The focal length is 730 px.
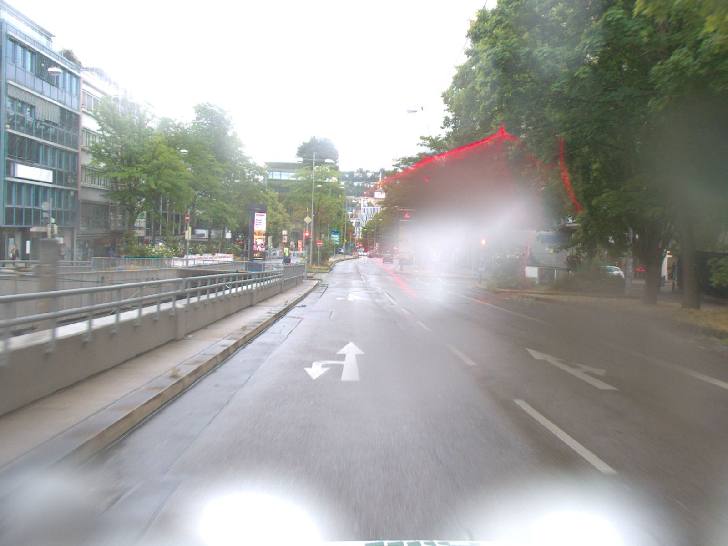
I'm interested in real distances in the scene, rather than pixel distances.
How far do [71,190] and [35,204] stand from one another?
7.80 metres

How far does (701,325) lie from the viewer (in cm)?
1702

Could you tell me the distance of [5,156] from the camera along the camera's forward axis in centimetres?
4992

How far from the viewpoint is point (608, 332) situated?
17158mm

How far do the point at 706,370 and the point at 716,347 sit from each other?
376 cm

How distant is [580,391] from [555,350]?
4623 millimetres

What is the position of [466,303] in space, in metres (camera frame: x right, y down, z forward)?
(4.00, 1.14, 28.64)

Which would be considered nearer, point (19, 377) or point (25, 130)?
point (19, 377)

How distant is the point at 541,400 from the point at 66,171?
59.7 metres

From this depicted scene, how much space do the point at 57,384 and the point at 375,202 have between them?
71563 mm

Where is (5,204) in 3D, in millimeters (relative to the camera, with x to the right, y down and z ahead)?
(-24075, -4354, 50110)

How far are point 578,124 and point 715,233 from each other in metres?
21.3

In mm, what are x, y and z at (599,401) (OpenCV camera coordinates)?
(2673, 1389, 8252)

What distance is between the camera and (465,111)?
4151cm

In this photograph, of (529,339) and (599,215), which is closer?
(529,339)

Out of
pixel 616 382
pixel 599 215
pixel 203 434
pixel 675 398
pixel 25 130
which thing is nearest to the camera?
pixel 203 434

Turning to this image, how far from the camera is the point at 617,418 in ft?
24.0

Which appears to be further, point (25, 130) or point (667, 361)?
point (25, 130)

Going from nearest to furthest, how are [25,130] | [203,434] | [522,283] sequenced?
[203,434]
[522,283]
[25,130]

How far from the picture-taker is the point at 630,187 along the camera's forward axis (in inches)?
1084

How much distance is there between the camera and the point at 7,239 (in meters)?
51.8

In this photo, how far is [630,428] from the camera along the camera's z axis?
6.89 metres

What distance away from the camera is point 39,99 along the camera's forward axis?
180 feet
